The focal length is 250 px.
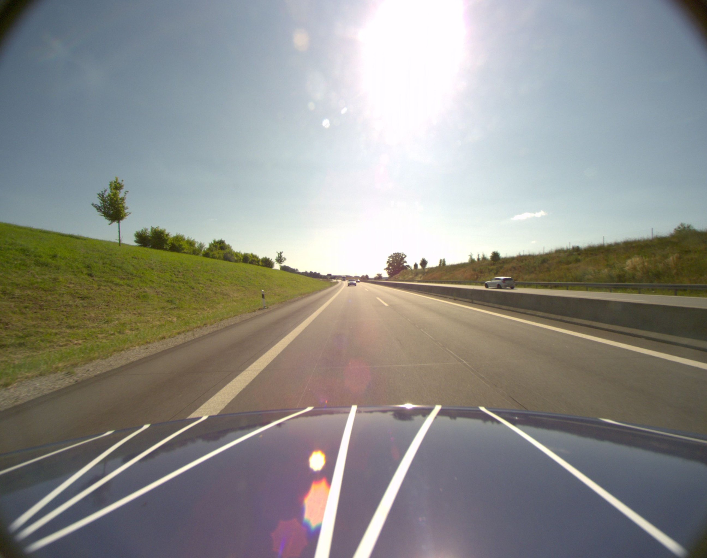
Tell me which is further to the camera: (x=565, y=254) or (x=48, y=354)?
(x=565, y=254)

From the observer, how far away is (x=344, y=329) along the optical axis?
8.11m

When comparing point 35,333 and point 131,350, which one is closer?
point 131,350

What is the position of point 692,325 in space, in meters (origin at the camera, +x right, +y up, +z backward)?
(6.50, -0.85, -4.78)

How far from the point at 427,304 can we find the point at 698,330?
974 cm

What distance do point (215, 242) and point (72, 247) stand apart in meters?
27.9

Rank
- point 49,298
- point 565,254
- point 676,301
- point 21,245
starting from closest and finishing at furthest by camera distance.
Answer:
1. point 49,298
2. point 21,245
3. point 676,301
4. point 565,254

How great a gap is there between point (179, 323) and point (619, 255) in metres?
40.2

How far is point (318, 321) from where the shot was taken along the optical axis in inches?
396

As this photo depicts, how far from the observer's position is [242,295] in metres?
21.4

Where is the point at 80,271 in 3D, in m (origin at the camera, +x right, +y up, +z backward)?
(-12.16, 0.47, -10.99)

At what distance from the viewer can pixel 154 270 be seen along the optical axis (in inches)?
610

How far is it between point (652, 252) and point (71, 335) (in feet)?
136

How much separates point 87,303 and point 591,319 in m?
17.1

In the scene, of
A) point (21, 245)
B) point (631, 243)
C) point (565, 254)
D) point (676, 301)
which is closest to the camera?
point (21, 245)

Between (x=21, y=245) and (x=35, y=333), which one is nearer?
(x=35, y=333)

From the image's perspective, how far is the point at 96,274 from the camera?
1147cm

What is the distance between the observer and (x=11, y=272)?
8784 mm

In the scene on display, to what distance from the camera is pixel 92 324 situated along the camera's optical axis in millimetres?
8850

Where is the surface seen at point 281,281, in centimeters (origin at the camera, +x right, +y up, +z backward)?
(-1127, -1, -3835)

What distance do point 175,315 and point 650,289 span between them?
34378mm

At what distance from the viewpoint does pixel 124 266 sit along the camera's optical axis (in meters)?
13.6

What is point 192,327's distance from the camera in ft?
30.8
